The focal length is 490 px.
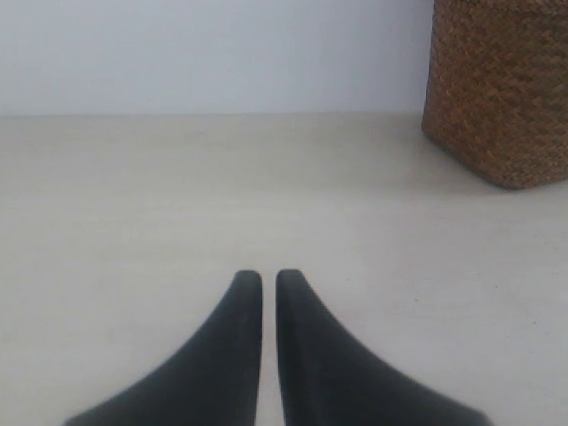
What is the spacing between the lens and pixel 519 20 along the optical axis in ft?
1.36

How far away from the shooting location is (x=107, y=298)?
0.38m

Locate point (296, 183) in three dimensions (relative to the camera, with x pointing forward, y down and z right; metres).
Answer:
(0.518, -0.032, 0.013)

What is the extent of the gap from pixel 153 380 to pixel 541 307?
0.37 meters

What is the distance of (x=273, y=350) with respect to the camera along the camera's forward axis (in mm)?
100

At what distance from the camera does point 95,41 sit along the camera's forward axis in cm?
60.9

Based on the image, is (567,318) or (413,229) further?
(413,229)

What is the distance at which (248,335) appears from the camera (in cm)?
8.0

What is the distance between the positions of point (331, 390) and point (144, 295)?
1.121 feet

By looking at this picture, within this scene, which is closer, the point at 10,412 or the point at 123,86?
the point at 10,412

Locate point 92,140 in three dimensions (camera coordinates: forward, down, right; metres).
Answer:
(0.604, -0.091, -0.239)

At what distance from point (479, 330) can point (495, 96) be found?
0.23 metres

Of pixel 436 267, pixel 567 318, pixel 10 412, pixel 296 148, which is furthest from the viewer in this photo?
pixel 296 148

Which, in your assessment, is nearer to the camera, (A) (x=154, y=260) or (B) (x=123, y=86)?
(A) (x=154, y=260)

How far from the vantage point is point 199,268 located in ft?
1.33

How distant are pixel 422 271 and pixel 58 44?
0.52 meters

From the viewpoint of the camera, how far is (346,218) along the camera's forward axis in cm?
46.4

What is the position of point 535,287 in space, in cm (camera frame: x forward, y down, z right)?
(38.8, 5.7, 19.3)

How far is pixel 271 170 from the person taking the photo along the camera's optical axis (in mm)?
540

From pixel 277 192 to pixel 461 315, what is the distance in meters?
0.22

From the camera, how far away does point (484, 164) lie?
19.82 inches

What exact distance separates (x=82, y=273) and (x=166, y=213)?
10.0 cm

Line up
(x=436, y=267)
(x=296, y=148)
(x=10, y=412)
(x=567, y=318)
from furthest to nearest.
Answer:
(x=296, y=148) → (x=436, y=267) → (x=567, y=318) → (x=10, y=412)
